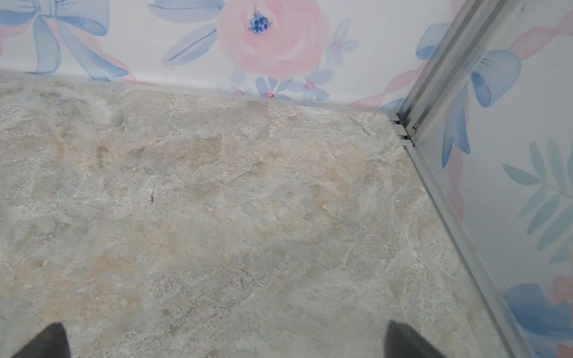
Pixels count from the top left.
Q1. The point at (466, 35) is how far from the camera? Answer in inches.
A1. 16.9 in or so.

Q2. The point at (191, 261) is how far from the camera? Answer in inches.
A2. 11.2 in or so.

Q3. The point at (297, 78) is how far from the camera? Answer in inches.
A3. 18.4 in or so.

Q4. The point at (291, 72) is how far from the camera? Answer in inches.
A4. 18.1 in or so.

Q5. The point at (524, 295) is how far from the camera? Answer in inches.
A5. 15.6 in or so.

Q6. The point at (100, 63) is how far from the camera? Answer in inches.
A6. 15.5 in or so.

